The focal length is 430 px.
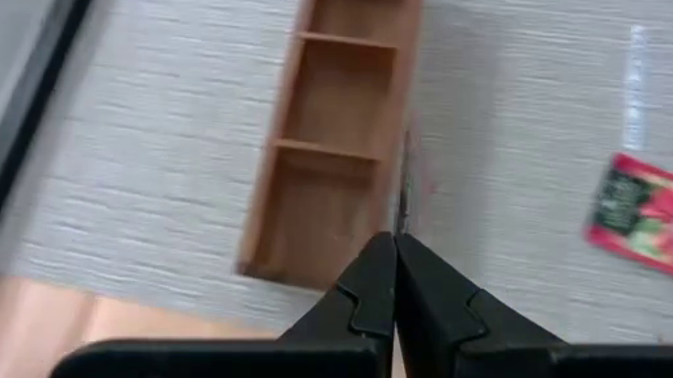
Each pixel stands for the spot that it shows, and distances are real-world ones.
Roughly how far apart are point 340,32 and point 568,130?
0.602 ft

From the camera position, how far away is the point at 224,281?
299mm

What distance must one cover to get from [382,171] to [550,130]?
0.14 meters

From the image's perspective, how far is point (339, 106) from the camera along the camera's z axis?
1.022ft

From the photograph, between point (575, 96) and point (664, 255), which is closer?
point (664, 255)

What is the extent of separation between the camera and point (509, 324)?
6.2 cm

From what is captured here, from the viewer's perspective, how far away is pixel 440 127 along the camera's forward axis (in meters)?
0.31

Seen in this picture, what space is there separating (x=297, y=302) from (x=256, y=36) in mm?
214

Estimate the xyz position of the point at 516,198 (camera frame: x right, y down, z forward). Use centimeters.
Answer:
(12.4, 0.7, 28.6)

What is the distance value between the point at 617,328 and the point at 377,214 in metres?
0.17

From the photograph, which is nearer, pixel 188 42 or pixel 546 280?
pixel 546 280

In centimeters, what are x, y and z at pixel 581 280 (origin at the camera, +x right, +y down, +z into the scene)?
(15.9, 5.9, 26.6)

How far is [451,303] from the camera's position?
68 mm

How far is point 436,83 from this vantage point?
317mm

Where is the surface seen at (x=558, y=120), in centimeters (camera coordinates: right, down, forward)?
(16.0, -5.0, 29.6)

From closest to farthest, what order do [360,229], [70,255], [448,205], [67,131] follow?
1. [360,229]
2. [448,205]
3. [70,255]
4. [67,131]

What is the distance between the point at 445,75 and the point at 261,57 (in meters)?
0.15

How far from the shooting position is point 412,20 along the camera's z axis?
0.28m

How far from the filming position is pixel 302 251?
25.2 cm

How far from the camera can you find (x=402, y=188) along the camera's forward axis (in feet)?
0.98

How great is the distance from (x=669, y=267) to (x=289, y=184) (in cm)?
24.9

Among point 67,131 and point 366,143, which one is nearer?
point 366,143

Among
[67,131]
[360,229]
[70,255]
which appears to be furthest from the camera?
[67,131]
